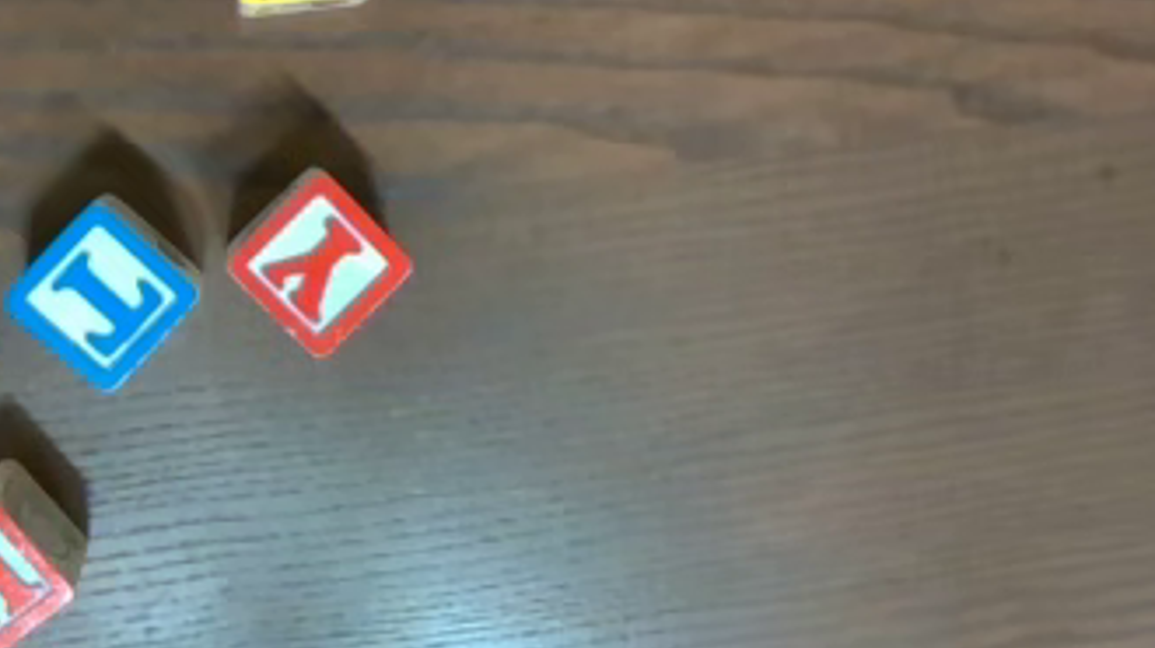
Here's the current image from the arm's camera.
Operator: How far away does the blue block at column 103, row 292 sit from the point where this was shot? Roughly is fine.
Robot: Its depth is about 24 centimeters.
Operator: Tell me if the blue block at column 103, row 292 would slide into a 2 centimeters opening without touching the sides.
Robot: no
